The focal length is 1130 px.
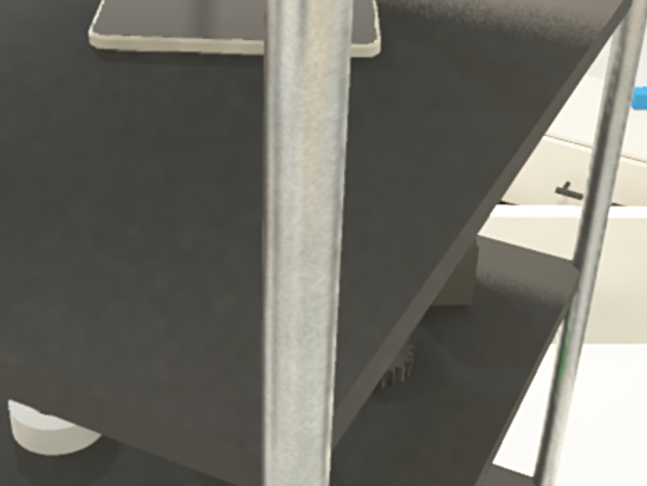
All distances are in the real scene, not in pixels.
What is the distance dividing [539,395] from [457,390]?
0.39m

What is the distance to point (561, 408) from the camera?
899 millimetres

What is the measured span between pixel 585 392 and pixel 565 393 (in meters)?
0.20

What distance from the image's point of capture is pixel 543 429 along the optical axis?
3.017ft

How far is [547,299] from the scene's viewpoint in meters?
0.80

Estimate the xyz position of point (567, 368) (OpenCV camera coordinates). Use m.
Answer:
(0.189, 0.097, 0.877)

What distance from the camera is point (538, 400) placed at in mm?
1069

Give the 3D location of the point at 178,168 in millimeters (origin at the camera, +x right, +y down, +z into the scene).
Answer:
(-62, -32, 488)

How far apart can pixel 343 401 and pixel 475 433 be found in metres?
0.33

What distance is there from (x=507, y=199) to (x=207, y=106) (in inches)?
53.43

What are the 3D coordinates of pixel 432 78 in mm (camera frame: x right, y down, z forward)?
(55, -84, 573)

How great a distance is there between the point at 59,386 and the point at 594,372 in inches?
32.24

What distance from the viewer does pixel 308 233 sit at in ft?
0.93

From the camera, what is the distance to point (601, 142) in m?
0.77

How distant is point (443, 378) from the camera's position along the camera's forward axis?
72.0 centimetres

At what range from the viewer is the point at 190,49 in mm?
586

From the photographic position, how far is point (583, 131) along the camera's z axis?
5.810ft
